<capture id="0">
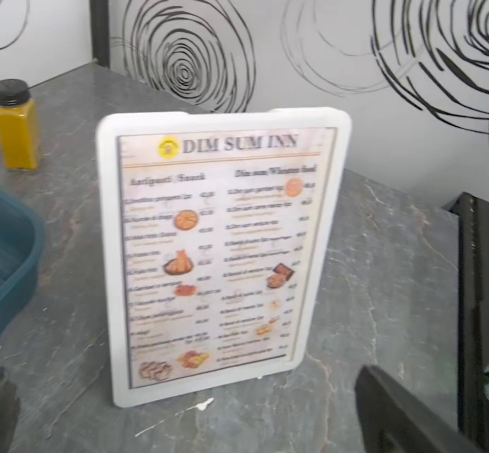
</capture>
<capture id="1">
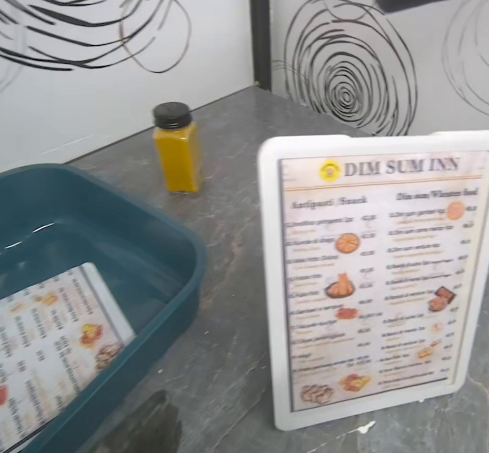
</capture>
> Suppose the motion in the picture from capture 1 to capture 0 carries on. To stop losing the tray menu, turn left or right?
left
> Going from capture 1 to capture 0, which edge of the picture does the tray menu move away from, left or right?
right
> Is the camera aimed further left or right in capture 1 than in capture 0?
left
